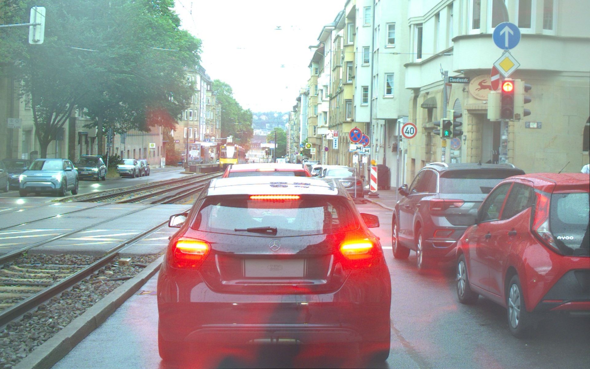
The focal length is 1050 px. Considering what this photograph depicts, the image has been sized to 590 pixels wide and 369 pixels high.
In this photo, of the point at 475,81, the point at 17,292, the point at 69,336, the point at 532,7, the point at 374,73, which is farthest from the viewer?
the point at 374,73

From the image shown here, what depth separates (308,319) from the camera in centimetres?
753

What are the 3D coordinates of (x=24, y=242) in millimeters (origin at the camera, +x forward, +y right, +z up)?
(18000, -4600, -1050)

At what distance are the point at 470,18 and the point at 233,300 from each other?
29692mm

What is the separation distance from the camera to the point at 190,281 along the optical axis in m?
7.64

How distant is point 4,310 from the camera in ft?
38.5

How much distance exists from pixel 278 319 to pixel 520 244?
2.91 metres

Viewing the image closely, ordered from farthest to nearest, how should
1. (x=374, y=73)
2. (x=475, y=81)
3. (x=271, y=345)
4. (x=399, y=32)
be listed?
(x=374, y=73) > (x=399, y=32) > (x=475, y=81) > (x=271, y=345)

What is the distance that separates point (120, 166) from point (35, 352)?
70.6 metres

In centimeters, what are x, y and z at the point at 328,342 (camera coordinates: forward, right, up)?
(751, 25, -115)

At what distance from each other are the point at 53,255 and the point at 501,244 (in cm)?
892

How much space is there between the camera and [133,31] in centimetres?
5898

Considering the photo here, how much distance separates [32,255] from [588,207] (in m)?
10.3

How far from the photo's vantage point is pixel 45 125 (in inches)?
2832

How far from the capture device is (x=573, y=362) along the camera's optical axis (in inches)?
350

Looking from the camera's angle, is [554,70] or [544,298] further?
[554,70]

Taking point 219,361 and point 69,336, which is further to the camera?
point 69,336

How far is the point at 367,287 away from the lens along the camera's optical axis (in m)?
7.59

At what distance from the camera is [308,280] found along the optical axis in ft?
24.8

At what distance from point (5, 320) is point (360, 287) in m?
3.88

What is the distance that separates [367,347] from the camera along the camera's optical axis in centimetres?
759

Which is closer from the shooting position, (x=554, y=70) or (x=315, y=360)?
(x=315, y=360)

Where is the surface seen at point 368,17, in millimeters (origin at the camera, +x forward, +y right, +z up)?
(72804, 5194, 11247)
